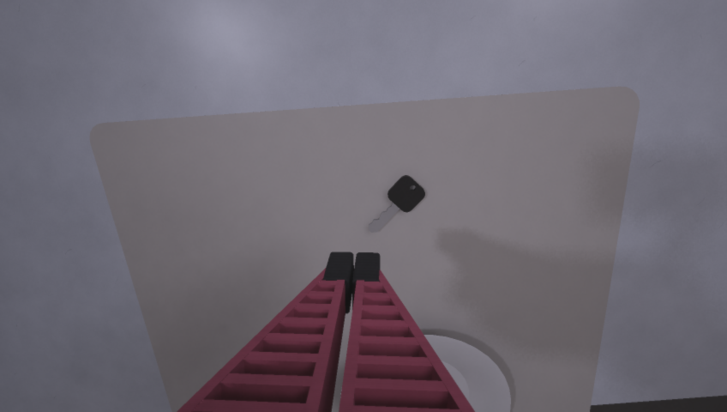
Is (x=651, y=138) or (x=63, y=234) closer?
(x=651, y=138)

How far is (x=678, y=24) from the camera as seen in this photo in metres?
0.209

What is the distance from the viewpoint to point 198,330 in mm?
301

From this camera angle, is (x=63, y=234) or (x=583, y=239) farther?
(x=63, y=234)

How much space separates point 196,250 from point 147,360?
130 mm

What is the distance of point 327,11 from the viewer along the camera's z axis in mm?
220

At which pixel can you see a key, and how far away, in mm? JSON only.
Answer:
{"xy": [399, 201], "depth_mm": 249}

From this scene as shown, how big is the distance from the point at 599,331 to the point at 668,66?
19.5 cm

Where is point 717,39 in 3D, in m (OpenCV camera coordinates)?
(0.213, -0.100, 0.210)

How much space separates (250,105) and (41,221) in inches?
8.01

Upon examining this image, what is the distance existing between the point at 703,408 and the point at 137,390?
1.945 meters

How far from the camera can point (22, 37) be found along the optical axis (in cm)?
23.8

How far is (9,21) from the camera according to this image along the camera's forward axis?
0.771 ft

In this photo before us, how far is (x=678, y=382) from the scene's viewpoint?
0.286m

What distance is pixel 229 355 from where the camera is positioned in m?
0.308

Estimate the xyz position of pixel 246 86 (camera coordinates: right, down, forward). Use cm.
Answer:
(-8.0, -8.1, 23.7)

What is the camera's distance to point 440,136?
0.237 meters
